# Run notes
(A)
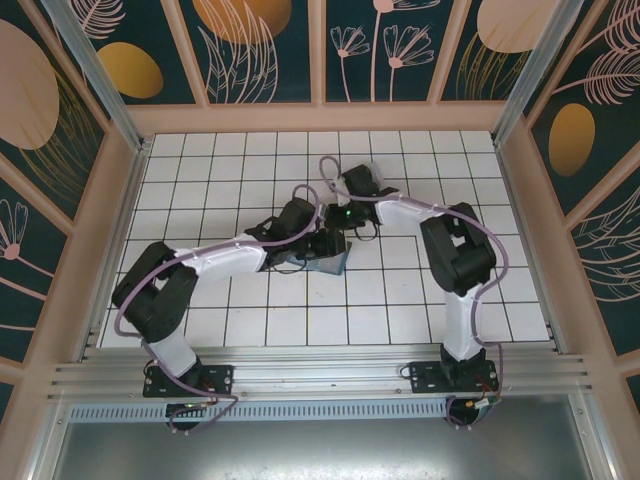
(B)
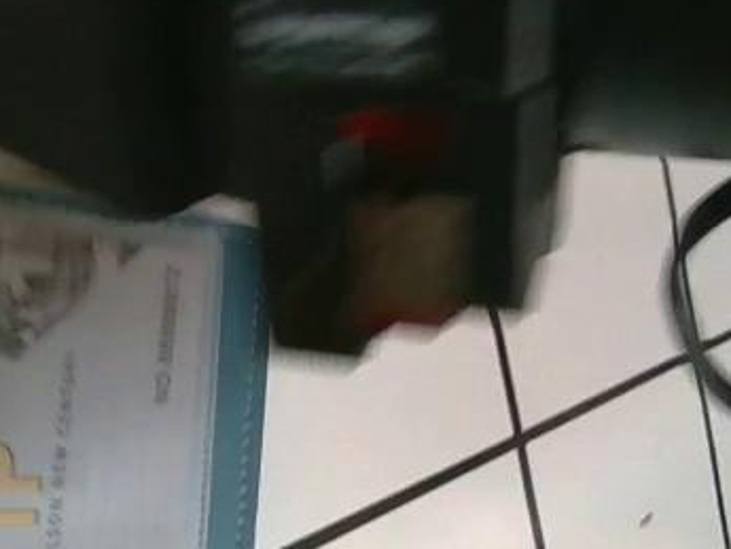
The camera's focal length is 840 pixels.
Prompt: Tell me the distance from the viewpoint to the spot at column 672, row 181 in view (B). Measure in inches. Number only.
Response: 11.7

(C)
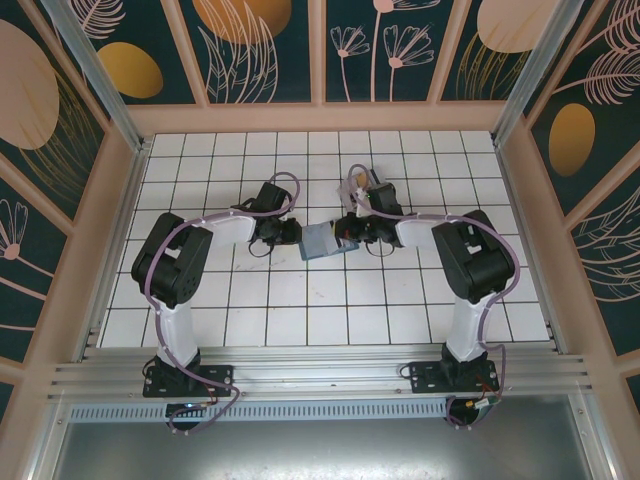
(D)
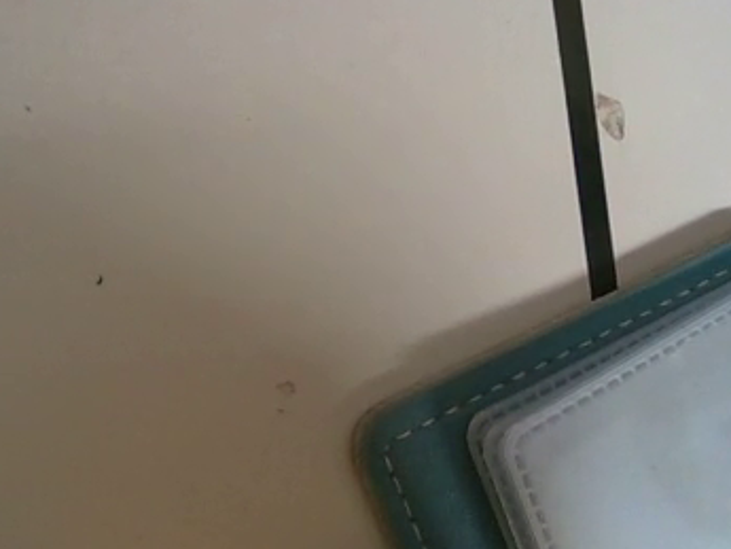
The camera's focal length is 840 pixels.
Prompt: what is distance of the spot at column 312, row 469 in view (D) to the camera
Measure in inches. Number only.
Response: 3.5

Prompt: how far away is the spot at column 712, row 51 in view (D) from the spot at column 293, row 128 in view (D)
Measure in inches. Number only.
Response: 2.2

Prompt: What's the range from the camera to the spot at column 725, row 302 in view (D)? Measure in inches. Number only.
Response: 3.9

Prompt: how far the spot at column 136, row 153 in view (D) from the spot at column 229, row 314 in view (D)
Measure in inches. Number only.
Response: 0.7

